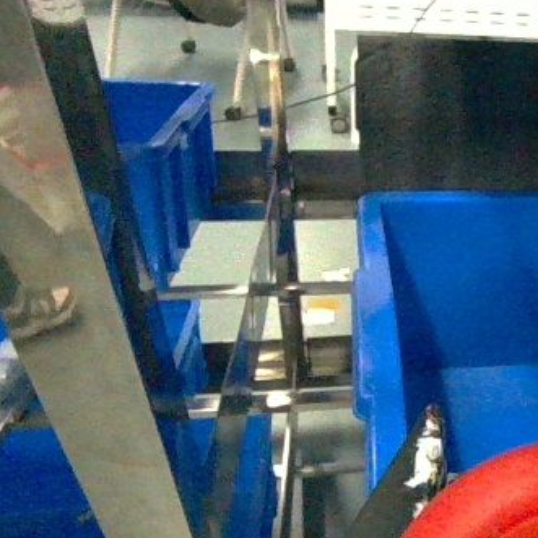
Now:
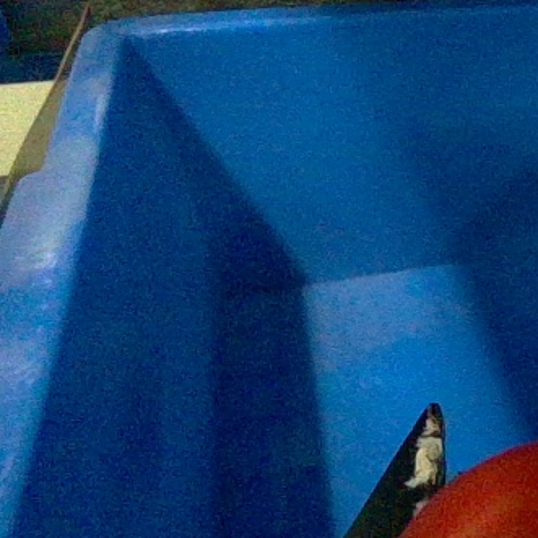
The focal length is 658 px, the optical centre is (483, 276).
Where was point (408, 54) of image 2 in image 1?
[534, 222]
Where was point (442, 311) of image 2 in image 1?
[536, 393]
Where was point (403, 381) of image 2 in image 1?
[510, 433]
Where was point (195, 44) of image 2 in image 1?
[415, 209]
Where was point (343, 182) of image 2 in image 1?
[481, 299]
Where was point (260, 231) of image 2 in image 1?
[423, 326]
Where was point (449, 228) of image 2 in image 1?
out of view
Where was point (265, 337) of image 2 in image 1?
[417, 397]
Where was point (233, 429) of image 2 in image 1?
hidden
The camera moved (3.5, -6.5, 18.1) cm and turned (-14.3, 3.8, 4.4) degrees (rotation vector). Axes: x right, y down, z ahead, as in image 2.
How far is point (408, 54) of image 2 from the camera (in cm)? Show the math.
Same point in image 1: (534, 222)
Lens distortion: small
Without the rotation = (534, 222) rotated by (14.3, -3.8, -4.4) degrees = (481, 48)
Shift in x = 481 − 408 = 73 px
Pixels from centre = 481 − 483 = -2 px
Depth = (focal length × move right − pixels from centre × move ahead) ÷ shift = (658 × 3.5 − (-2) × 18.1) ÷ 73 = (2303 − (-36.2)) ÷ 73 = 2339.2 ÷ 73 = 32.0 cm
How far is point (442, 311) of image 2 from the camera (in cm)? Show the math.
Same point in image 1: (536, 393)
Lens distortion: small
Without the rotation = (536, 393) rotated by (14.3, -3.8, -4.4) degrees = (494, 225)
Shift in y = 225 − 311 = -86 px
Pixels from centre = 225 − 276 = -51 px
Depth = (focal length × move down − pixels from centre × move ahead) ÷ shift = (658 × (-6.5) − (-51) × 18.1) ÷ (-86) = (-4277 − (-923.1)) ÷ (-86) = -3353.9 ÷ (-86) = 39.0 cm
